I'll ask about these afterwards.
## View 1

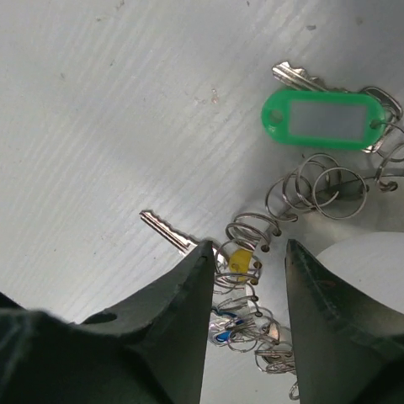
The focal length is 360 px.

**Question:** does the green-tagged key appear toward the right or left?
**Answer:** Right.

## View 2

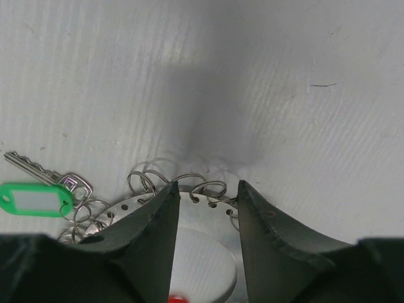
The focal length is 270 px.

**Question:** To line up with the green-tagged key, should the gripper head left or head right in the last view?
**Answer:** Left.

